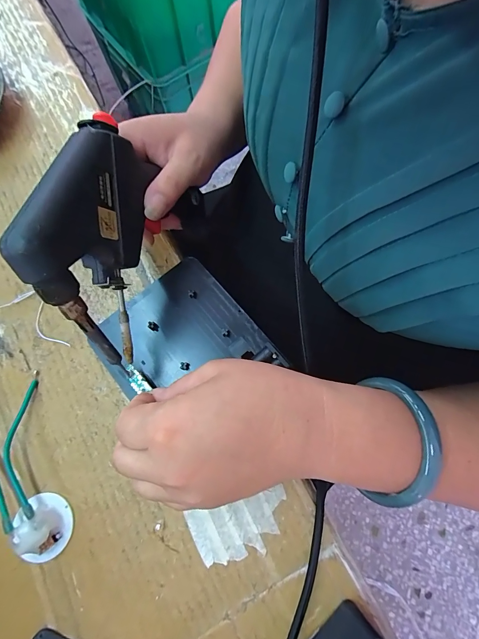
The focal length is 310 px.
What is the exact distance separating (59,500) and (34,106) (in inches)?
14.91

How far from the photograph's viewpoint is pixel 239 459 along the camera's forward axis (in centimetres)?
15.0

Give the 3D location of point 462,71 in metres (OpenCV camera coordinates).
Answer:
(0.091, -0.100, 0.126)

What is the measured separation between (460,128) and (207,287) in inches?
7.46

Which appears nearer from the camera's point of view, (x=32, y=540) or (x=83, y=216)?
(x=83, y=216)

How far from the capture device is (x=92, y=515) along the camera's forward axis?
224mm

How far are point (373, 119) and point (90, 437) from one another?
275 mm

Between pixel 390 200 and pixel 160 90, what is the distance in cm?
101.3

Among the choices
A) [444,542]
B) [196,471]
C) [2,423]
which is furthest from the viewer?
[444,542]

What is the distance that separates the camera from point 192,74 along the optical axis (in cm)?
94.4

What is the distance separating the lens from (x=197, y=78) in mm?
959

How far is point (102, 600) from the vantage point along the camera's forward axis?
20.8cm

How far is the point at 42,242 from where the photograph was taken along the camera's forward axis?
0.15 meters

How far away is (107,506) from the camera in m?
0.23

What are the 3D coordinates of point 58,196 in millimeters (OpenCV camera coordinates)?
(-94, -63, 167)

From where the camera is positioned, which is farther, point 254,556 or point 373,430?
point 254,556

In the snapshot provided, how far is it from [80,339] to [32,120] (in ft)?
0.81

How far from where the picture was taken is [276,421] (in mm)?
155

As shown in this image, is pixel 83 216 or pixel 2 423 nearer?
pixel 83 216

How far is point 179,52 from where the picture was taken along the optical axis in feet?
2.84

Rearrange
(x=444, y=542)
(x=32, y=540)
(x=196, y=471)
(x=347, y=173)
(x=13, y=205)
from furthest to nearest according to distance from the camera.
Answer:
1. (x=444, y=542)
2. (x=13, y=205)
3. (x=32, y=540)
4. (x=347, y=173)
5. (x=196, y=471)

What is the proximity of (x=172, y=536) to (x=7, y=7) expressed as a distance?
584mm

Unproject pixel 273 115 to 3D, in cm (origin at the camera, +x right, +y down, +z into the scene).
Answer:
(2.2, -13.1, 20.4)
